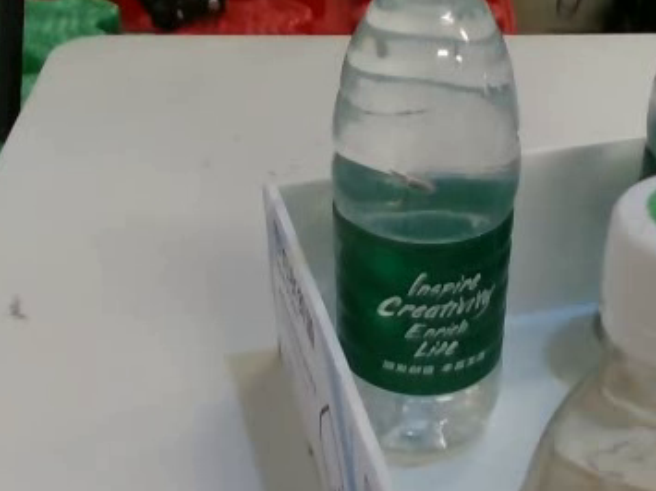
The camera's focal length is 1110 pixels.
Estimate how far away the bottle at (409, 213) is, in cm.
35.5
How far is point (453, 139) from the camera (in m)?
0.333
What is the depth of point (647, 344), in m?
0.138
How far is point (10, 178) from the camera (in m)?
0.578
